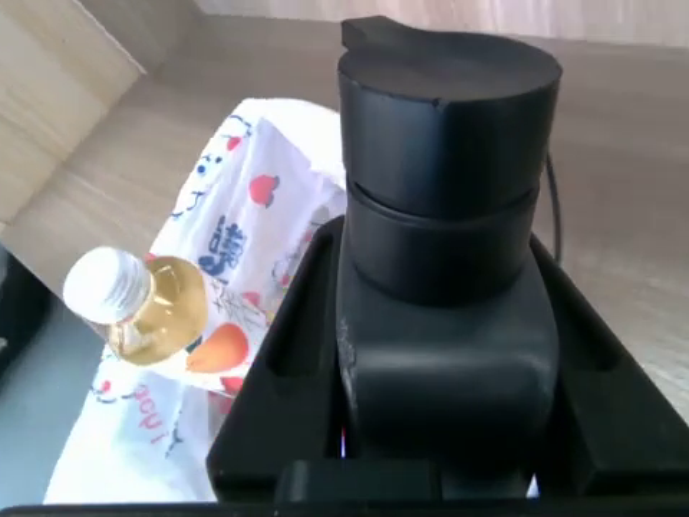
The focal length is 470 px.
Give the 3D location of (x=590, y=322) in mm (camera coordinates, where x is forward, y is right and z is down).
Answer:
(86, 47, 12)

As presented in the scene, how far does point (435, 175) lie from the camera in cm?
6.4

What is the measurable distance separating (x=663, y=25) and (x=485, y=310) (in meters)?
0.413

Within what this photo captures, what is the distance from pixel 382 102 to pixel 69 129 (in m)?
0.805

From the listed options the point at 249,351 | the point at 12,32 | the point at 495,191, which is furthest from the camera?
the point at 12,32

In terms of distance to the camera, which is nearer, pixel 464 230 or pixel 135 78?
pixel 464 230

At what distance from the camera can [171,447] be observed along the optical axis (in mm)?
383

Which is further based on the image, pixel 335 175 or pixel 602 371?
pixel 335 175

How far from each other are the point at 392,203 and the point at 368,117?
0.013 metres

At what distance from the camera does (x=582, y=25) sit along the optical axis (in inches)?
15.73

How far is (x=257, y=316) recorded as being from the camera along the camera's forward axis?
0.355 meters

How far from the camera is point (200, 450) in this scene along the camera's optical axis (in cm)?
39.3

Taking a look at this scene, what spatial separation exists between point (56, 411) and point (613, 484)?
1.782 m

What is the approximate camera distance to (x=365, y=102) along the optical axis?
6.5 cm

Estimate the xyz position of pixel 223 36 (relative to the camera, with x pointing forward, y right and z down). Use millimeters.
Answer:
(768, -194, -359)

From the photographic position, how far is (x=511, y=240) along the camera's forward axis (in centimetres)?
7.4

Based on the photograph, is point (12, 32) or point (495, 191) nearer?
point (495, 191)

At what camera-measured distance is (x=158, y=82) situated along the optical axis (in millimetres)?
785

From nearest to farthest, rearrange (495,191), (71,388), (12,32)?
(495,191)
(12,32)
(71,388)

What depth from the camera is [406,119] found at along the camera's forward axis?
0.061m

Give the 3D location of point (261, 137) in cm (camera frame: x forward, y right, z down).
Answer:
(40.0, -6.9, -10.3)

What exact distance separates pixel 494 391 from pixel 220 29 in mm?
839

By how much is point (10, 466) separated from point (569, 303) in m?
1.840
